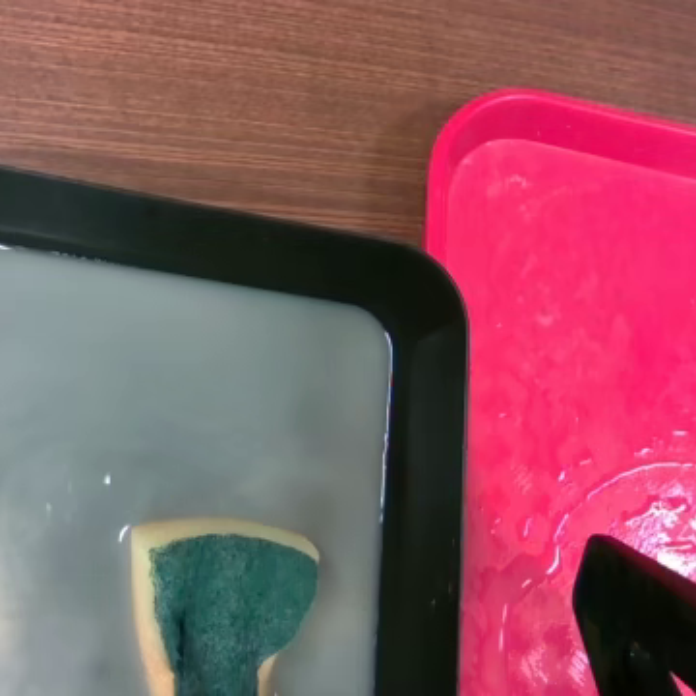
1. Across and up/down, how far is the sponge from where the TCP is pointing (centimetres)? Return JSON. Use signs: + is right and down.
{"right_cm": 0.1, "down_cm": 6.1}
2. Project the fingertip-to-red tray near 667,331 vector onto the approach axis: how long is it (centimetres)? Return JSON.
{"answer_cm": 15.9}
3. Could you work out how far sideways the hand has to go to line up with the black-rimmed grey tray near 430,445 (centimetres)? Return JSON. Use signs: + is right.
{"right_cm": 5.2}
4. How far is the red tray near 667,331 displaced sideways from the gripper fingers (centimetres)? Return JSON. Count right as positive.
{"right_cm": 16.3}
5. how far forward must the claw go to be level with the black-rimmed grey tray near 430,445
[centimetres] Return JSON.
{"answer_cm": 9.2}
